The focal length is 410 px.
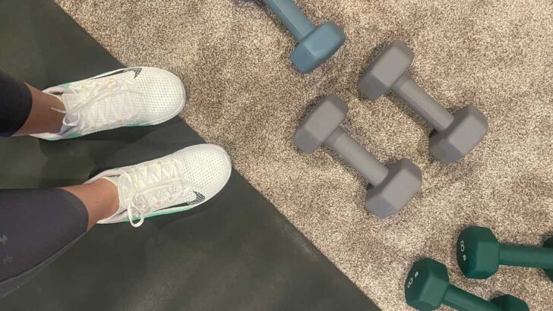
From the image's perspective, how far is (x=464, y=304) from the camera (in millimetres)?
917

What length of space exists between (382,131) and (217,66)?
0.44 metres

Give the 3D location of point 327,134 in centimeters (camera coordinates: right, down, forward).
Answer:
(11, -5, 91)

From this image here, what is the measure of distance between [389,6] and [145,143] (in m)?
0.68

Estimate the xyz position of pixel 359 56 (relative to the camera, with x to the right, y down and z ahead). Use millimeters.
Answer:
(201, -240, 997)

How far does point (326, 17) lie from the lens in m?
0.99

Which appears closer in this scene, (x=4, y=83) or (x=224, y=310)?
(x=4, y=83)

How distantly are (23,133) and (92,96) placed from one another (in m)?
0.17

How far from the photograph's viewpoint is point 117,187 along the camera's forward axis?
864 millimetres

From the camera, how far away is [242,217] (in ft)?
3.35

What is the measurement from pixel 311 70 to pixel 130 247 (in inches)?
24.2

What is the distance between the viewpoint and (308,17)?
1.00 metres

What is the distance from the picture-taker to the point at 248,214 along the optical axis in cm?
102

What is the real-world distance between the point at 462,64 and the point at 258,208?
23.8 inches

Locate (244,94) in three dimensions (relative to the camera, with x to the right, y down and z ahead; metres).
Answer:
(-0.08, -0.15, 1.02)

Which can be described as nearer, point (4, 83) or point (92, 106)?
point (4, 83)

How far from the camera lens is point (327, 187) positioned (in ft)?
3.35

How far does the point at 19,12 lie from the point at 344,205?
931 millimetres

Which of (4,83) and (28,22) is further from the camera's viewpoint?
(28,22)

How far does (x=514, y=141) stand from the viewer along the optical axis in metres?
0.99

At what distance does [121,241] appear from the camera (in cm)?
101
